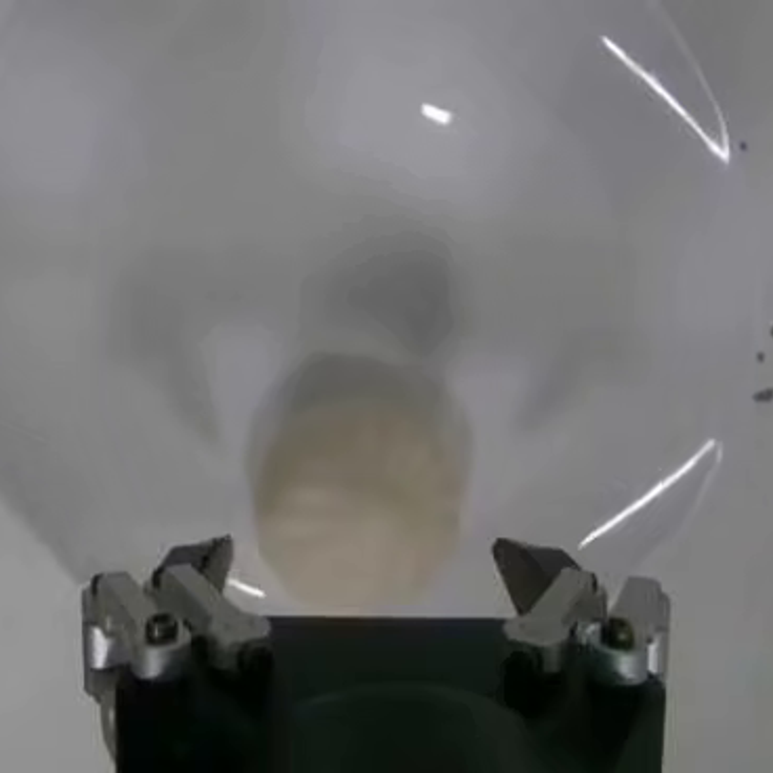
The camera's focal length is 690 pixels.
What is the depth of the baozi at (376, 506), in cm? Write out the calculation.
Real size ≈ 8.4 cm
Edge pixels: (257, 506), (458, 506)
Size in pixels = 458 - 257 = 201 px
Depth = focal length × real size / size in pixels = 690 × 8.4 / 201 = 28.8 cm
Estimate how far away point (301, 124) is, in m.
0.279
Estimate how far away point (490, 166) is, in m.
0.290
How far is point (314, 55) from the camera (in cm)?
27.8
